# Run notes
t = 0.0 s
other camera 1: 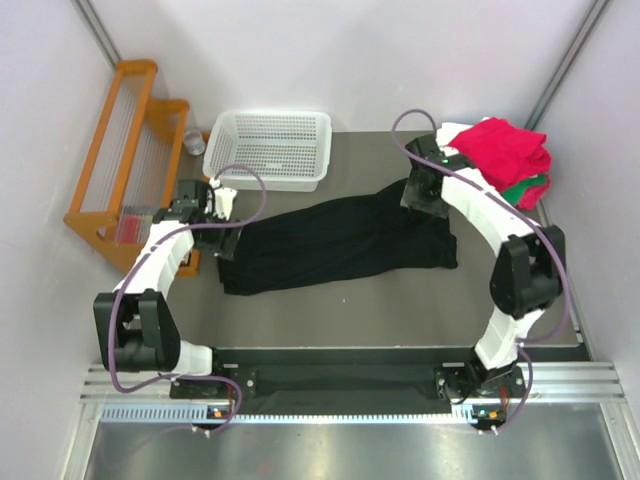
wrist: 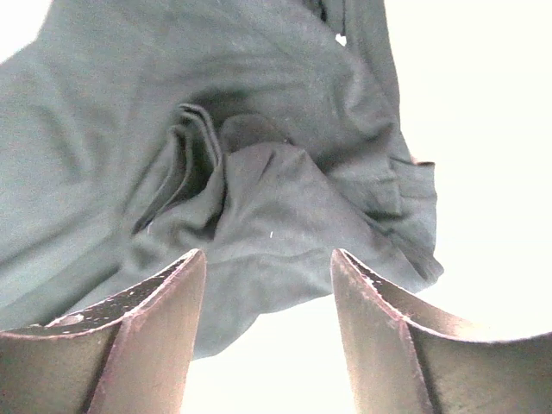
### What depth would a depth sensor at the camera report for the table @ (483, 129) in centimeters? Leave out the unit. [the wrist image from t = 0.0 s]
23.1

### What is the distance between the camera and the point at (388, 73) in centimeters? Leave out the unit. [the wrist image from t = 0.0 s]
21.6

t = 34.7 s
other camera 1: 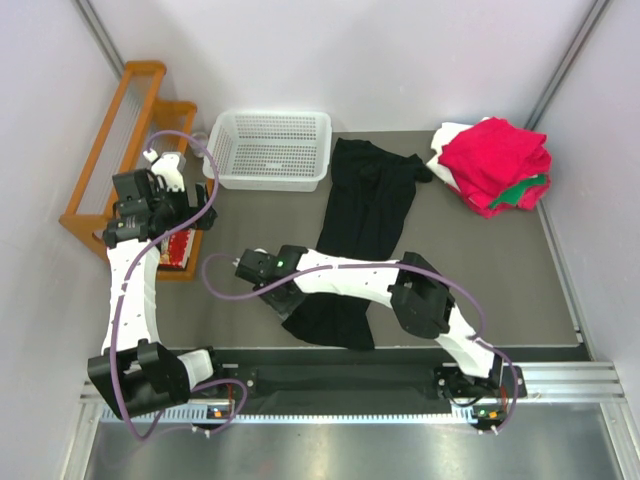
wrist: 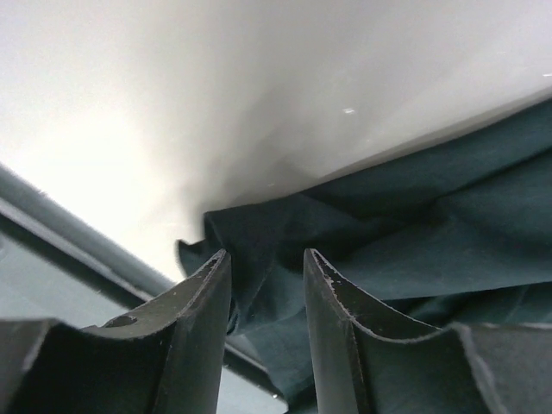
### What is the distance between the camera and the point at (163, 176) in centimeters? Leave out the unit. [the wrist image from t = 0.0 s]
23.0

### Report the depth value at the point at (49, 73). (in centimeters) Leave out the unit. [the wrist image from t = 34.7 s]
14.0

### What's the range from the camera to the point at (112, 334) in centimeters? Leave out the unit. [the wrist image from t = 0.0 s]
6.3

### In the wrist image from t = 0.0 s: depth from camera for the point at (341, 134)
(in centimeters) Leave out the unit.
21.8

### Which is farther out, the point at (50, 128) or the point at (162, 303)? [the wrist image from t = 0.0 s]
point at (50, 128)

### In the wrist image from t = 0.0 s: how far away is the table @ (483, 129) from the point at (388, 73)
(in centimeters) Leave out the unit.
7.9

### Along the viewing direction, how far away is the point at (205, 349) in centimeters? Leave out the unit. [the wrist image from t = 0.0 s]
27.9

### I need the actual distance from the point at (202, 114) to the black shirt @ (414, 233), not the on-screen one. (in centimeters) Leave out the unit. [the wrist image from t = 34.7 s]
11.6

